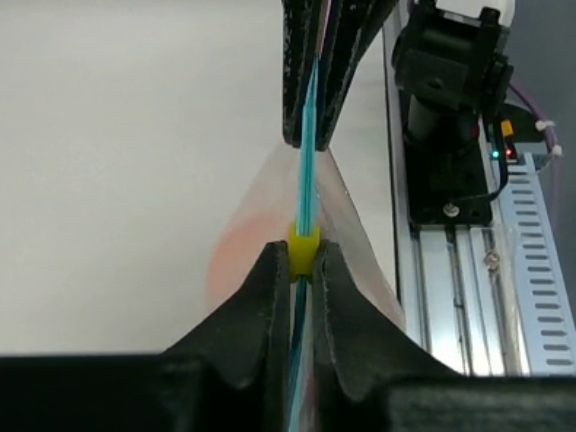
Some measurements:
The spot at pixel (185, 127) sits 56 cm from the camera.
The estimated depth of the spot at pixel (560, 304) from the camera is 44 cm.
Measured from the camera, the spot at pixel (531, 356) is 42 cm away.
